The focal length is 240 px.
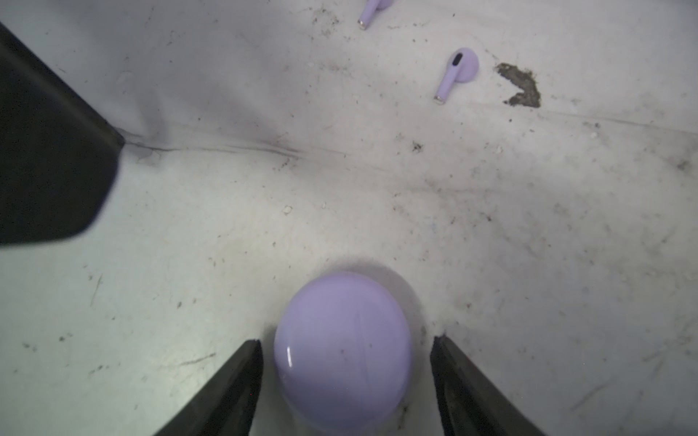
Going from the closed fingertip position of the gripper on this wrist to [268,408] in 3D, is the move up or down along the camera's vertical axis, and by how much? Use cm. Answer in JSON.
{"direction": "down", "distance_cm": 2.2}

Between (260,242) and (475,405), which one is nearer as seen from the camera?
(475,405)

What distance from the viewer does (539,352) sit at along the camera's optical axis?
10.1cm

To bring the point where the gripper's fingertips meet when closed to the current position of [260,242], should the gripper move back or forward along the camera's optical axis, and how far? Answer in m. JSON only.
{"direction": "forward", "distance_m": 0.018}

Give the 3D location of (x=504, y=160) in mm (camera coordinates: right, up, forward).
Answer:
(83, 25, 126)

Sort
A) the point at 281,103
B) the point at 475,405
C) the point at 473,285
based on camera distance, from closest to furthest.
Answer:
1. the point at 475,405
2. the point at 473,285
3. the point at 281,103

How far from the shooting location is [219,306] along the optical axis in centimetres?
10.5

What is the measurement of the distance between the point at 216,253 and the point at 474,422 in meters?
0.110

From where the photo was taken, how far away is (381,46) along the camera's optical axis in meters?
0.147

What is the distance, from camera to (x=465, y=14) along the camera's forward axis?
156mm

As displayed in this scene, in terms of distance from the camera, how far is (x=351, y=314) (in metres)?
0.089

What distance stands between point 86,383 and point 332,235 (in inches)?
4.37

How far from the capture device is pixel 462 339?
102 mm

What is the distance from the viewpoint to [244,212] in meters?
0.117

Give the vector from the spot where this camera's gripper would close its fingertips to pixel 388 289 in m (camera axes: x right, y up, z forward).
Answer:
(0.020, 0.018, 0.013)

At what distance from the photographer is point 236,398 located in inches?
2.99

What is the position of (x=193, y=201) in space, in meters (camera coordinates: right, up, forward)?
(-0.073, 0.004, 0.118)

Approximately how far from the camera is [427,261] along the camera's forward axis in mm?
111

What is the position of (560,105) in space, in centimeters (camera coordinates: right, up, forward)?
(12.0, 5.5, 13.6)

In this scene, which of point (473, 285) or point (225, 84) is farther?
point (225, 84)

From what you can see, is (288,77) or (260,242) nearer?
(260,242)

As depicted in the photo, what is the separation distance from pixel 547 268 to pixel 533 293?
0.52 inches

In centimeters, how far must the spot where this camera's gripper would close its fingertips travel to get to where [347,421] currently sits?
2.0

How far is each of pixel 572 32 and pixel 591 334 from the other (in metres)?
0.165

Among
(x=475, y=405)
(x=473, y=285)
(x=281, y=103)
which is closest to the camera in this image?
(x=475, y=405)

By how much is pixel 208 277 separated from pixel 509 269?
134 millimetres

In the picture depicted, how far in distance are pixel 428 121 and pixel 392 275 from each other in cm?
8.0
